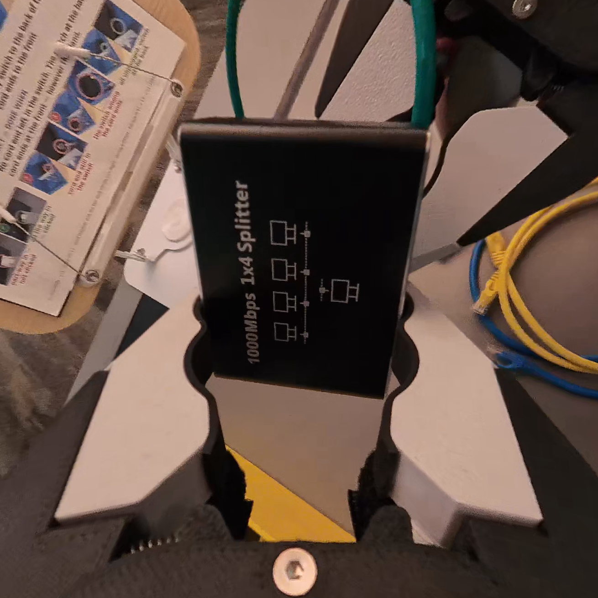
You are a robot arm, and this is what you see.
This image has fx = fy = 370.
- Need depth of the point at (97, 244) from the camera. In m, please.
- 0.347 meters
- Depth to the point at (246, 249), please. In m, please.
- 0.106 meters
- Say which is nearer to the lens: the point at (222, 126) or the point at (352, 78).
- the point at (222, 126)
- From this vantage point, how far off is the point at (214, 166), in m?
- 0.097 meters
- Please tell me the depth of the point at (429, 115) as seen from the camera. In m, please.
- 0.113 meters
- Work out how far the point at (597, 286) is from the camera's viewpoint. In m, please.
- 0.268 meters
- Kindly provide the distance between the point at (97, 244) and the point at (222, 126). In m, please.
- 0.304 meters
